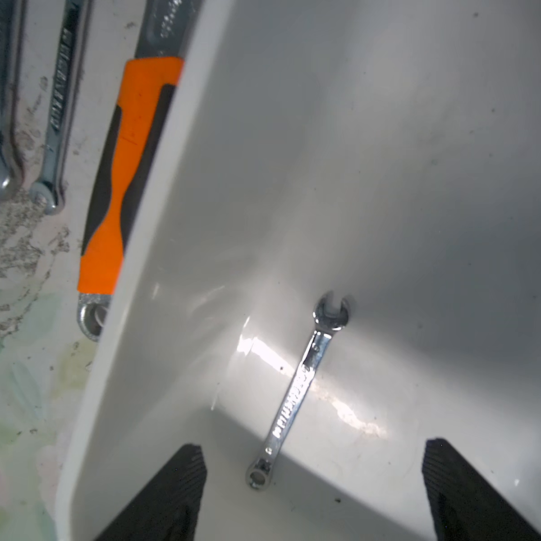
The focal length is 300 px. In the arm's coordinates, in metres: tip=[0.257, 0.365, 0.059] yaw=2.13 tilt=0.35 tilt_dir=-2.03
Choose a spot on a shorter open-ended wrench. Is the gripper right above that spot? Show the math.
Shorter open-ended wrench: at (330, 322)
Where the gripper would land: (322, 382)
Gap right in the picture ≈ 0.003 m
Gap up in the picture ≈ 0.027 m
Picture right, in the arm's axes = (cos(yaw), sin(yaw)) = (cos(2.13), sin(2.13)) = (-0.531, 0.848)
Picture up, in the arm's axes = (-sin(yaw), cos(yaw)) = (-0.848, -0.531)
Move = gap right × picture right + gap up × picture up = 0.003 × (-0.531, 0.848) + 0.027 × (-0.848, -0.531) = (-0.024, -0.012) m
Target = tip + move = (0.257, 0.365) + (-0.024, -0.012) = (0.233, 0.353) m
Distance to move = √((-0.024)² + (-0.012)²) = 0.027 m
Lined up (within 0.02 m)? 0.027 ≥ 0.02, so no
